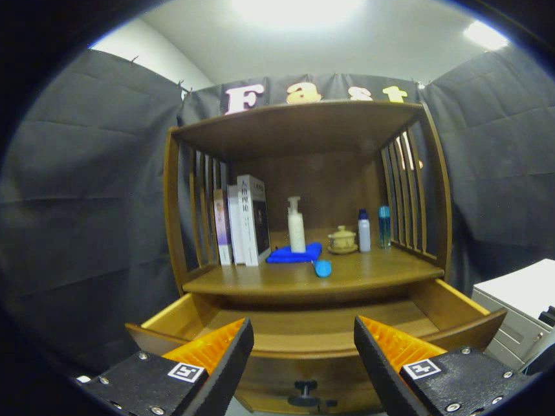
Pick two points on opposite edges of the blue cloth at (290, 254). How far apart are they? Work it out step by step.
Real size: about 14.7 cm
Endpoints: (267, 257), (320, 251)
Size in pixels = sqrt((320 - 267)^2 + (257 - 251)^2) = 53 px
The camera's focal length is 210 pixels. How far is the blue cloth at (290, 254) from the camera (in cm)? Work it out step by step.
Distance = focal length * real size / size in pixels = 210 * 14.7 / 53 = 58.2 cm
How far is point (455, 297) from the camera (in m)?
0.25
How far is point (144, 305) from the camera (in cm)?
73.6
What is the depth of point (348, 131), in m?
0.46
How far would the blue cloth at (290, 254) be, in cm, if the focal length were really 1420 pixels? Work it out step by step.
Distance = focal length * real size / size in pixels = 1420 * 14.7 / 53 = 393.8 cm
